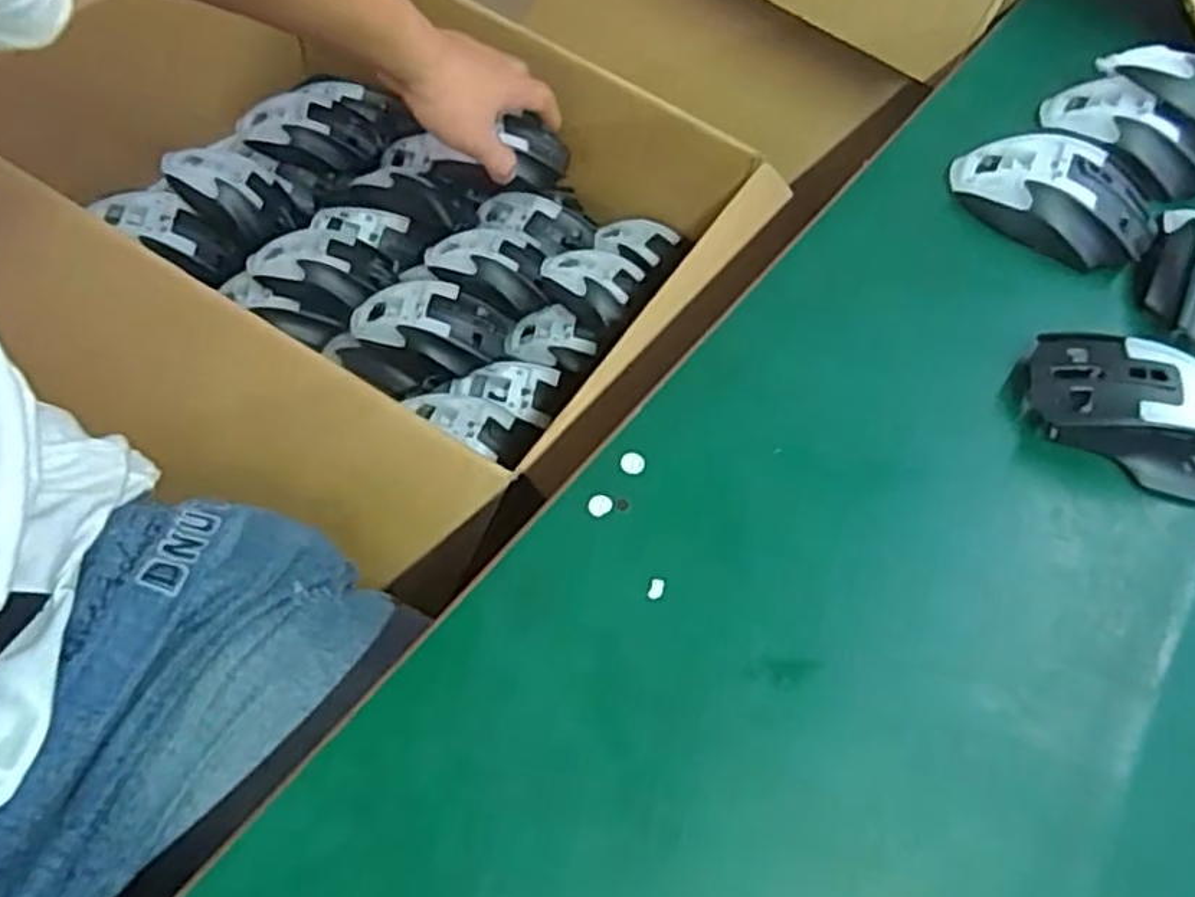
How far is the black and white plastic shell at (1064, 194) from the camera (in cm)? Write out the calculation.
Opposite edges: (953, 161), (1141, 258)
Physical size ≈ 12.5 cm
Apparent size = √((1141 - 953)² + (258 - 161)²) = 212 px
Focal length ≈ 860 px
Depth = focal length · physical size / apparent size = 860 · 12.5 / 212 = 50.7 cm
